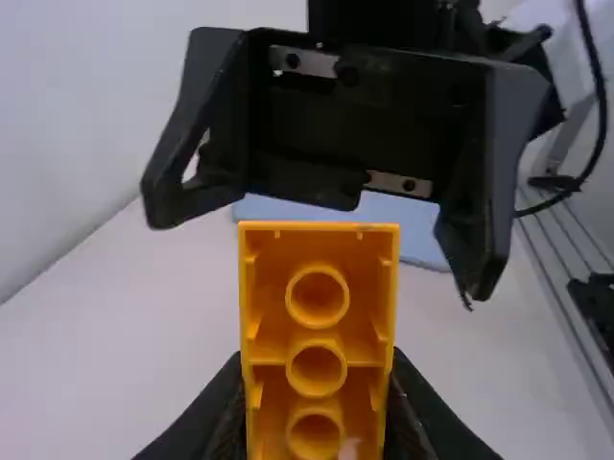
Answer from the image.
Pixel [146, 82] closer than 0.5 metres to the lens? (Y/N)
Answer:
N.
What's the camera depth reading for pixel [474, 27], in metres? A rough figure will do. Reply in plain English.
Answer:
It's roughly 0.21 metres from the lens.
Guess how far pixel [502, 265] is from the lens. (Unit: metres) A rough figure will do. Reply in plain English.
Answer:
Maybe 0.08 metres.
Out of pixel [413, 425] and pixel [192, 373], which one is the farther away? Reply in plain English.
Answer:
Pixel [192, 373], I'd say.
